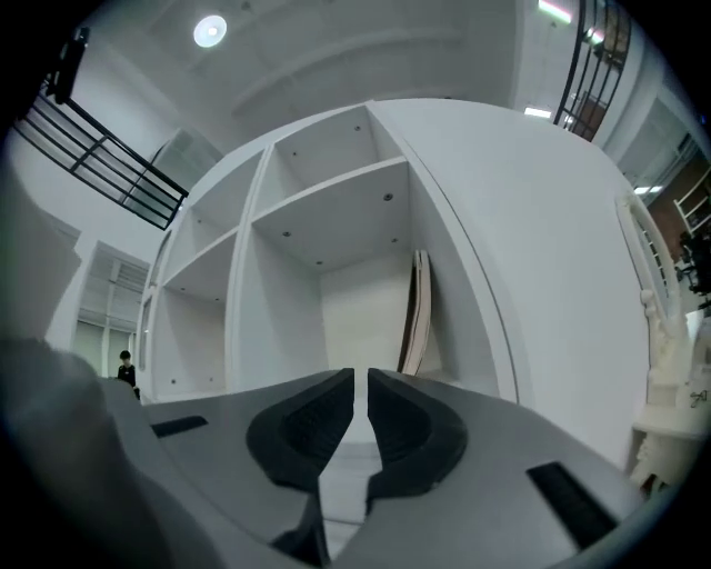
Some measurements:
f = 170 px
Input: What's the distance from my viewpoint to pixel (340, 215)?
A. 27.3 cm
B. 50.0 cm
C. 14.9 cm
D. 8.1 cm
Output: A
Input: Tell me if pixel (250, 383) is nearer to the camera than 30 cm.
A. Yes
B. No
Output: A
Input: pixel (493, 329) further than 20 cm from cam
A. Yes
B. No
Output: B
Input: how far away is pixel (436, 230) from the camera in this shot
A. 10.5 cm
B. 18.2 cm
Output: B
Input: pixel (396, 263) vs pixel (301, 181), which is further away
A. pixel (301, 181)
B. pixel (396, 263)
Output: A
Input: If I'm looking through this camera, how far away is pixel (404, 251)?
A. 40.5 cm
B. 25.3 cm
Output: A
